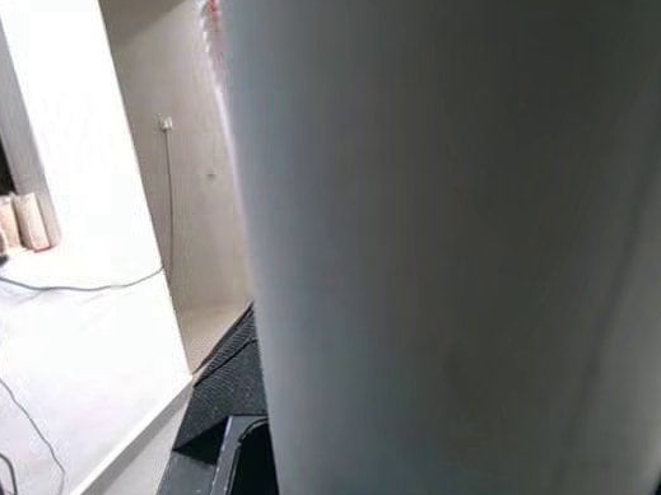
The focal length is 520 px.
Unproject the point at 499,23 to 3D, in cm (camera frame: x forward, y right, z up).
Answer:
(4.0, 1.4, 1.8)

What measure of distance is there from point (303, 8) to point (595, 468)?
0.197 ft

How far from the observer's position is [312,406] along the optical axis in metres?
0.063

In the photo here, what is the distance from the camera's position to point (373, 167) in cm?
4.7

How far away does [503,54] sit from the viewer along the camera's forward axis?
4.1 cm

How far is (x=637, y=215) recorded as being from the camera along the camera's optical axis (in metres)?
0.044

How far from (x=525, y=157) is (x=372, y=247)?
0.64 inches

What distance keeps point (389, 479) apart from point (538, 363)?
2.4 cm

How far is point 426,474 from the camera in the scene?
0.061 meters

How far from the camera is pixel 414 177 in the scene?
0.046 metres

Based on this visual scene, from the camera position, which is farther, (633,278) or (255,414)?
(255,414)

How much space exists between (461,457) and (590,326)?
0.070ft

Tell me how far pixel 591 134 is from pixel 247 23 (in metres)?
0.033

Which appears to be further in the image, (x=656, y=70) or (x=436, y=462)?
(x=436, y=462)

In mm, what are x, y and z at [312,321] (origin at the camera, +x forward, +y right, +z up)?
(57, -2, -8)

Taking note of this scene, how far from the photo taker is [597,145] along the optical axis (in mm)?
42

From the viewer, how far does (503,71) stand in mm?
41

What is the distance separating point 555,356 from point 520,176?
20mm

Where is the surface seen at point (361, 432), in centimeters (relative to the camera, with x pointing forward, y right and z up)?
(6.1, 0.4, -2.2)

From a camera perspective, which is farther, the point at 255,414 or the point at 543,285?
the point at 255,414

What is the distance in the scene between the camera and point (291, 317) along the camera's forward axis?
59 millimetres
